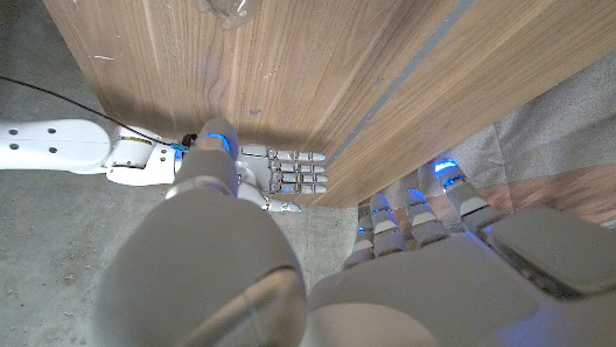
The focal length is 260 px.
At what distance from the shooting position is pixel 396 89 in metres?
0.446

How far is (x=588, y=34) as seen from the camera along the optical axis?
345mm

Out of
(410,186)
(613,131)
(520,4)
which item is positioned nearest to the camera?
(520,4)

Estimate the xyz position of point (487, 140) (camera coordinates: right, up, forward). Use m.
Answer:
(0.401, 0.066, 0.559)

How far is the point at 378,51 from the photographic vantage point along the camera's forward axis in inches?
14.98

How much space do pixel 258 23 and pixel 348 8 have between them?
0.116 m

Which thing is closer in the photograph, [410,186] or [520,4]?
[520,4]

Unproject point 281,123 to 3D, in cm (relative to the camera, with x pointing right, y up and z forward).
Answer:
(-5.2, 9.3, 53.7)

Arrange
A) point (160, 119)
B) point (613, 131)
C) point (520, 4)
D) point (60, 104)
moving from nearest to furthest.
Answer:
point (520, 4) < point (613, 131) < point (160, 119) < point (60, 104)

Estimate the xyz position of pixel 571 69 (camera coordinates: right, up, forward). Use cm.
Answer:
(42.3, 15.3, 39.8)

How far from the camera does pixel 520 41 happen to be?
1.175 ft

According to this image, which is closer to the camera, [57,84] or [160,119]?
[160,119]

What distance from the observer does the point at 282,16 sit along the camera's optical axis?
0.339m

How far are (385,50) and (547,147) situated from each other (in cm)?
35.0

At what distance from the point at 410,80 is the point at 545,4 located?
0.576 feet

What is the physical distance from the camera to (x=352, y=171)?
741 millimetres

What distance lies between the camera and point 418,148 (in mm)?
629

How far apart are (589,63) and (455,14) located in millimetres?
264

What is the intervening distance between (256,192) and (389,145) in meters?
0.332

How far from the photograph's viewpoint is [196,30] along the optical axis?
1.179ft

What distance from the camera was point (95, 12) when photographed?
0.342 m

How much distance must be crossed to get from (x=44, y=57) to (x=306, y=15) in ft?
3.322

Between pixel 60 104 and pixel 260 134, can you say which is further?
pixel 60 104
